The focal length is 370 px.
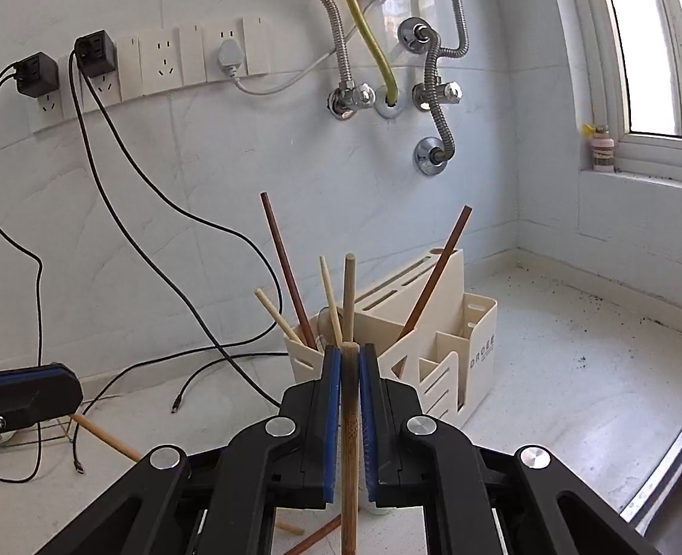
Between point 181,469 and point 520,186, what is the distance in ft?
2.48

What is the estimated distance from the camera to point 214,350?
0.53m

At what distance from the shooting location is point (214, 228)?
0.49 metres

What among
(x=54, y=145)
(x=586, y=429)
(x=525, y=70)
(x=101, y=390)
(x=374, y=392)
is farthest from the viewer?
(x=525, y=70)

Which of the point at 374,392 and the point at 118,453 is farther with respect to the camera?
the point at 118,453

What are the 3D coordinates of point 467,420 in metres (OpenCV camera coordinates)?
(0.138, 0.156, 0.366)

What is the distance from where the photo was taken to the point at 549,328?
1.617ft

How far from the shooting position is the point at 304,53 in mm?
450

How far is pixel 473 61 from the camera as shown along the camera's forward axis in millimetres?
553

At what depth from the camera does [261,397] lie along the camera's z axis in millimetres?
458

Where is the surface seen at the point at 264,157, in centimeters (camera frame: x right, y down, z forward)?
(-10.5, -16.4, 48.2)

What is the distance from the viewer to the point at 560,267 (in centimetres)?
61.7

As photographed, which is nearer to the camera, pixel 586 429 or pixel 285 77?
pixel 586 429

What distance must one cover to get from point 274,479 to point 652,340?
0.57 metres

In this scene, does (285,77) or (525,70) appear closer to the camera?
(285,77)

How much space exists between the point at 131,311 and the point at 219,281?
0.14 meters

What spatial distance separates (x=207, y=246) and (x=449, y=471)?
0.48 m

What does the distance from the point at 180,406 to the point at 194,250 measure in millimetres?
218

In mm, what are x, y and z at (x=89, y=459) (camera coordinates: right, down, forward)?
(-322, 236, 350)

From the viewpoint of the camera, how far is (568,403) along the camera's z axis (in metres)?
0.35

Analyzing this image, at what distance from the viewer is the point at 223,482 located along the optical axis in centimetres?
6.2

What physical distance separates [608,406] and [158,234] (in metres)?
0.60

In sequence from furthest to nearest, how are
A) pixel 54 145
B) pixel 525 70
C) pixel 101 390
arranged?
1. pixel 525 70
2. pixel 101 390
3. pixel 54 145
